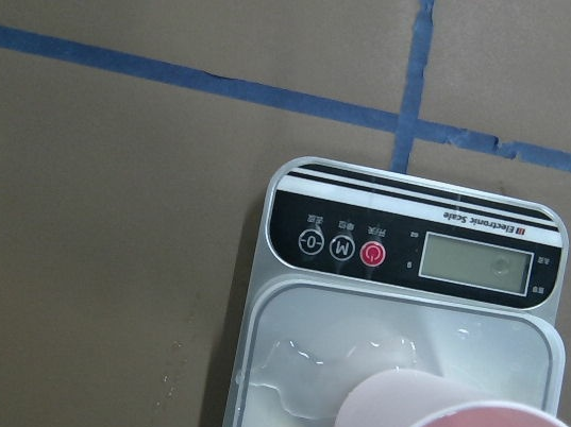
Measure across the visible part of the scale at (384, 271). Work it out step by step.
Real size ≈ 14.6 cm
Edges: (241, 329), (559, 389)
Size in pixels = √((559 − 241)² + (389 − 329)²) = 324 px
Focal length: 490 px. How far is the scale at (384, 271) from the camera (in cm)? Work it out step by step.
Depth = focal length × real size ÷ size in pixels = 490 × 14.6 ÷ 324 = 22.1 cm
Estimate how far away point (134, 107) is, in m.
0.235
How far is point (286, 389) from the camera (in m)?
0.211
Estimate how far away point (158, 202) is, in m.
0.237
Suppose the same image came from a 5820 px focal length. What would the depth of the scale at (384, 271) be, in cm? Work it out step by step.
Depth = focal length × real size ÷ size in pixels = 5820 × 14.6 ÷ 324 = 262.3 cm
